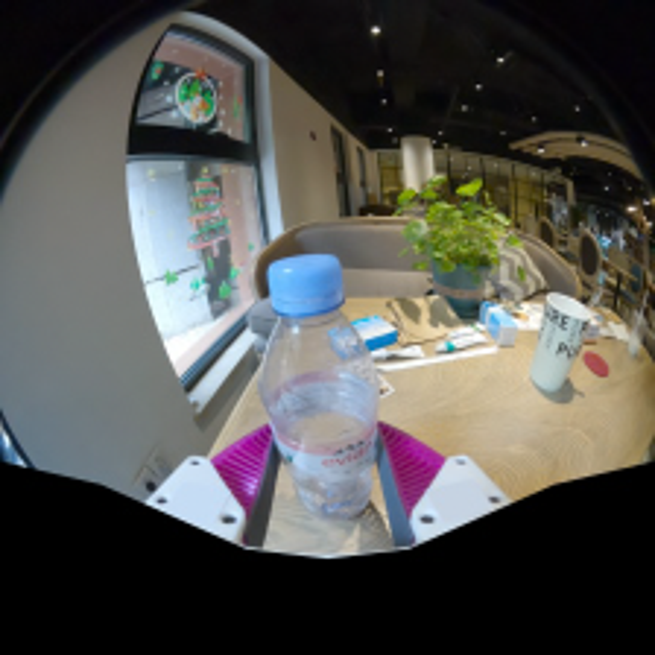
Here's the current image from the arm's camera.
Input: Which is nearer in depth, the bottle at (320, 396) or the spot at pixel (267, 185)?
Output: the bottle at (320, 396)
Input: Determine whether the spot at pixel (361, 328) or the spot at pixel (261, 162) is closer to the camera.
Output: the spot at pixel (361, 328)
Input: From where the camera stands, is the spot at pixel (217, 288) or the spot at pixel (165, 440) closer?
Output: the spot at pixel (165, 440)
